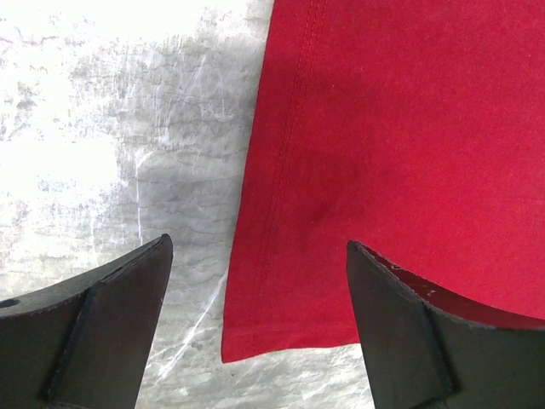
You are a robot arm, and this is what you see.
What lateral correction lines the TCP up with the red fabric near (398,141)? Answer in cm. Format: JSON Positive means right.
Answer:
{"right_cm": 7.8}
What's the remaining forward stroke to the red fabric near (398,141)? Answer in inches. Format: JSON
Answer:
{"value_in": 2.7}
